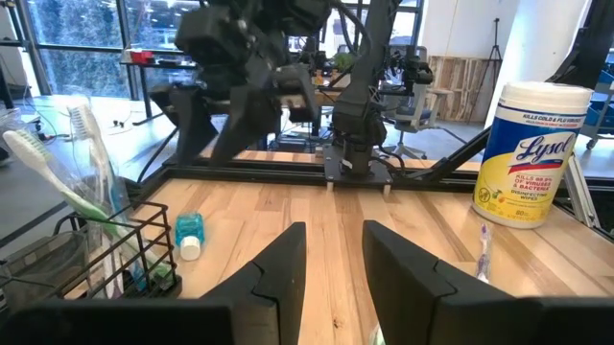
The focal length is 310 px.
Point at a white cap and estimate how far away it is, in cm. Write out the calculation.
Pixel: (190, 243)
Opposite edges: (190, 236), (190, 260)
Size in the image = 260 - 236 = 24 px
True size ≈ 2.9 cm
Depth = focal length × true size / size in the image = 310 × 2.9 / 24 = 37.5 cm
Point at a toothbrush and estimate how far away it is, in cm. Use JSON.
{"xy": [29, 149], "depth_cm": 22.0}
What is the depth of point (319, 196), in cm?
55.3
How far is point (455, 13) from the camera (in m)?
4.346
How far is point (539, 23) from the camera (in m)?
3.518
